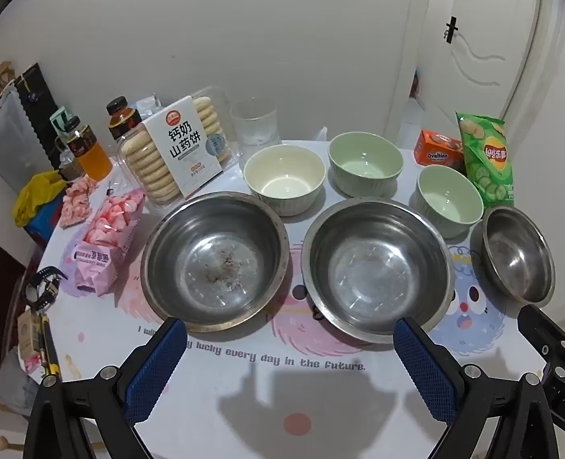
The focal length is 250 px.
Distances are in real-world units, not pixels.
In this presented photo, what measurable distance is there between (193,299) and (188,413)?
0.149 m

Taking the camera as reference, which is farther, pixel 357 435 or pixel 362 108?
pixel 362 108

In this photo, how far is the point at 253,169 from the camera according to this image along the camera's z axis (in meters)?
0.364

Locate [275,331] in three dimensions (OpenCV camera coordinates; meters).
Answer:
(-0.009, 0.118, 0.271)

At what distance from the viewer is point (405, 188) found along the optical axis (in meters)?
0.387

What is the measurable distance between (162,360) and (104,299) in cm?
32.9

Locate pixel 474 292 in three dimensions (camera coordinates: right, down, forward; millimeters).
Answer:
(277, 86, 273)

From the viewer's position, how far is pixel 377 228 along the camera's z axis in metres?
0.320

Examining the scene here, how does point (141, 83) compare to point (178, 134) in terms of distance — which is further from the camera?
point (141, 83)

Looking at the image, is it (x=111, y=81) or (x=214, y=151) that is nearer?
(x=214, y=151)

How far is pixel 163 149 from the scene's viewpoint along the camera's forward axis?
0.331 meters

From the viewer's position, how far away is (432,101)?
1.569m

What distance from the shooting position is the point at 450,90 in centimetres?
126.2

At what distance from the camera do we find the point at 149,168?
0.338 metres

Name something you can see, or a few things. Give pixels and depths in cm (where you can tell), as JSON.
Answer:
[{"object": "watch", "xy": [43, 290]}, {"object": "cream bowl", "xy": [285, 177], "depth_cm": 40.9}, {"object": "glass", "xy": [255, 125]}, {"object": "biscuit box", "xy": [176, 149], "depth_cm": 34.6}]

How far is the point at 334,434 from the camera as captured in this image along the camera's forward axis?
198mm

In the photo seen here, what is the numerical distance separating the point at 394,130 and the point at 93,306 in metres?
1.219

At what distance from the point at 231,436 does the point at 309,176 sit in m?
0.374
